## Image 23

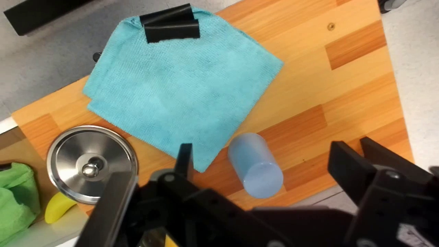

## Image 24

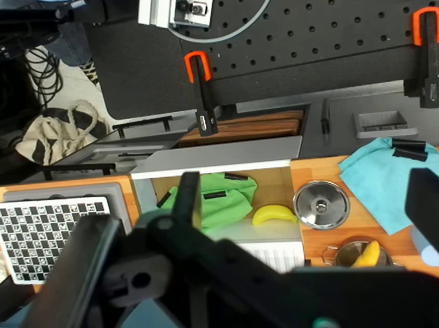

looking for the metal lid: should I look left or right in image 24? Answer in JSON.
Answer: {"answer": "right"}
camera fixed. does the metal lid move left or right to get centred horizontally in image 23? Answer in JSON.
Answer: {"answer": "right"}
